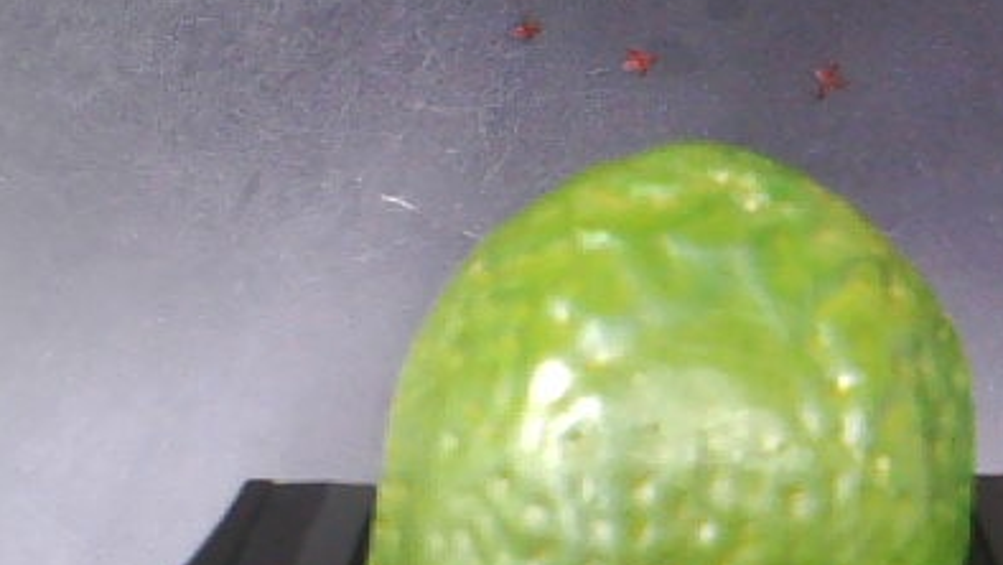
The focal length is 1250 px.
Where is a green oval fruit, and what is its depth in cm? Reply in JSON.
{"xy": [675, 497], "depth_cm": 8.9}
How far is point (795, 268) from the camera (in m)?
0.098
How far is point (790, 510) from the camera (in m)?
0.090
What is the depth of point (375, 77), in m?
0.497
